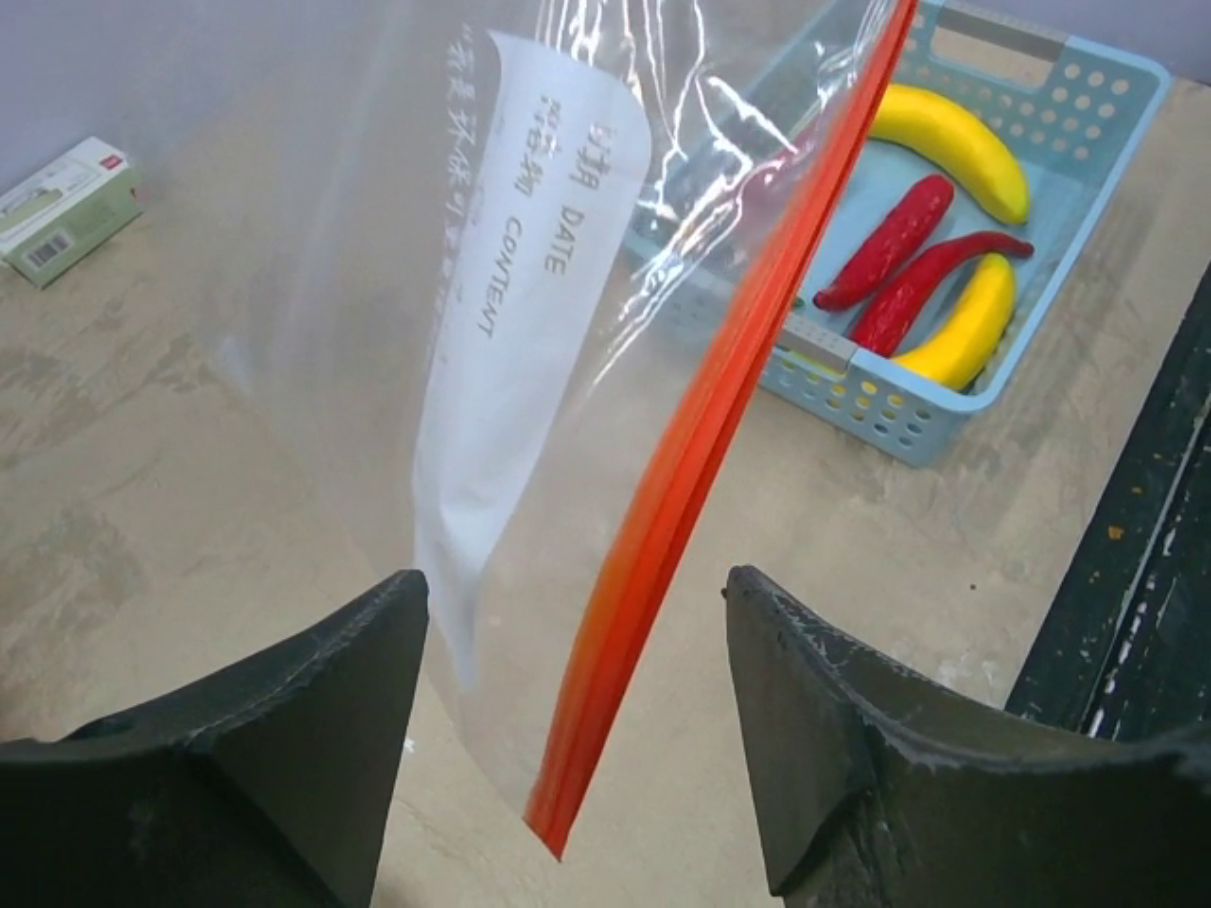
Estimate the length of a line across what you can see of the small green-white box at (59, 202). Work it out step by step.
Physical size ~ 6.2 cm
Opposite edges: (37, 174), (93, 247)
Apparent size = sqrt((93 - 37)**2 + (247 - 174)**2) = 92 px
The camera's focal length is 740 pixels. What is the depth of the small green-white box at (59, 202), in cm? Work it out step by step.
Depth = focal length * physical size / apparent size = 740 * 6.2 / 92 = 49.9 cm
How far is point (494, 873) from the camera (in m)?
0.329
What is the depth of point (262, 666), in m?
0.093
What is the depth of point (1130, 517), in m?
0.393
